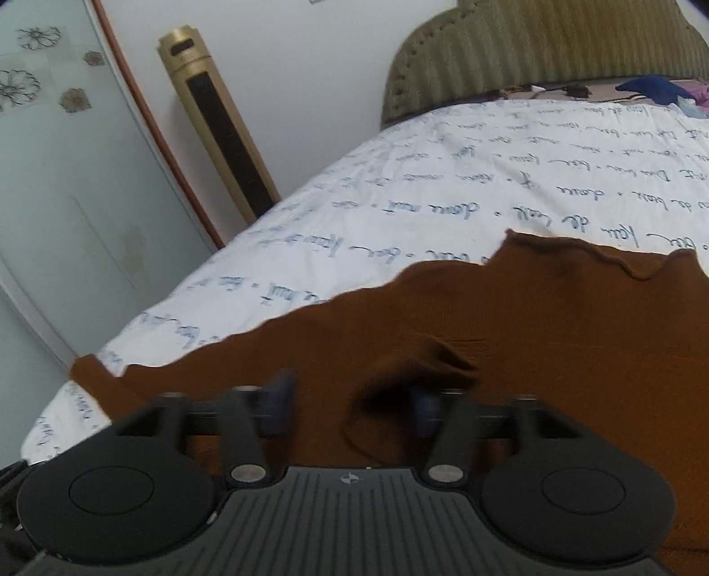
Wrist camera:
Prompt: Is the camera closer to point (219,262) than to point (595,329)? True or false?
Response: false

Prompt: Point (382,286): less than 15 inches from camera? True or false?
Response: true

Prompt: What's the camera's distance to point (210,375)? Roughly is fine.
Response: It's about 8 inches away.

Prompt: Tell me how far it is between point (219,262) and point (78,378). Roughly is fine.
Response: The distance is about 10 inches.

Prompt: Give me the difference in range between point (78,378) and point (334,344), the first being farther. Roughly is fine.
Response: Depth difference is 2 inches.

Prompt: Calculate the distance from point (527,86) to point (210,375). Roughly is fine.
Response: roughly 49 inches

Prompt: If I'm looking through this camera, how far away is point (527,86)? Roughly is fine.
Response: Roughly 35 inches.

